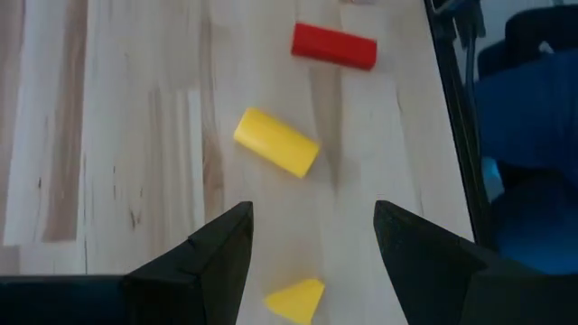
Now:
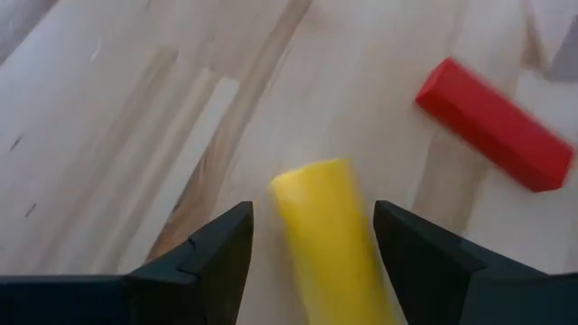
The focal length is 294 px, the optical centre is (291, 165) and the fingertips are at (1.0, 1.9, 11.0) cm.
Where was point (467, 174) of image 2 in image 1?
[332, 78]
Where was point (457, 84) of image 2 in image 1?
[306, 36]
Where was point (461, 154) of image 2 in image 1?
[325, 69]
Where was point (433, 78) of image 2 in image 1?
[293, 38]
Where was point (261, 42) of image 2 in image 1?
[197, 60]
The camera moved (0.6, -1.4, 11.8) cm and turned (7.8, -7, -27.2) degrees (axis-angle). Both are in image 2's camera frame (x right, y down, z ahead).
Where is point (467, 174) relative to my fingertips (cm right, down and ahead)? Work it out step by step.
Same point in image 1: (332, 78)
Lens distortion: small
With the camera's turn undone = (332, 78) rotated by (-7.8, 7, 27.2) degrees = (393, 153)
Shift in x = 393 − 467 = -74 px
Pixels from centre = 393 − 291 = 102 px
Depth = (focal length × move right − pixels from centre × move ahead) ÷ shift = (294 × 0.6 − 102 × 11.8) ÷ (-74) = (176.4 − 1203.6) ÷ (-74) = -1027.2 ÷ (-74) = 13.9 cm
Right of the camera ≈ 8.5 cm
Down from the camera ≈ 0.5 cm
From the fingertips = (right, down, depth) − fingertips = (8.5, 0.5, 13.9) − (1.0, 1.9, 11.0) = (7.5, -1.4, 2.9) cm
Would the fingertips close on that exact spot? no
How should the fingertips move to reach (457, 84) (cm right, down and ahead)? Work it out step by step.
Same point in image 1: (306, 36)
Lens distortion: small
With the camera's turn undone = (306, 36) rotated by (-7.8, 7, 27.2) degrees = (387, 106)
Shift in x = 387 − 457 = -70 px
Pixels from centre = 387 − 291 = 96 px
Depth = (focal length × move right − pixels from centre × move ahead) ÷ shift = (294 × 0.6 − 96 × 11.8) ÷ (-70) = (176.4 − 1132.8) ÷ (-70) = -956.4 ÷ (-70) = 13.7 cm
Right of the camera = (x − centre x) × depth ÷ focal length = (457 − 291) × 13.7 ÷ 294 = 7.7 cm
Down from the camera = (y − centre y) × depth ÷ focal length = (84 − 165) × 13.7 ÷ 294 = -3.8 cm
From the fingertips = (right, down, depth) − fingertips = (7.7, -3.8, 13.7) − (1.0, 1.9, 11.0) = (6.7, -5.7, 2.7) cm
Would the fingertips close on that exact spot? no
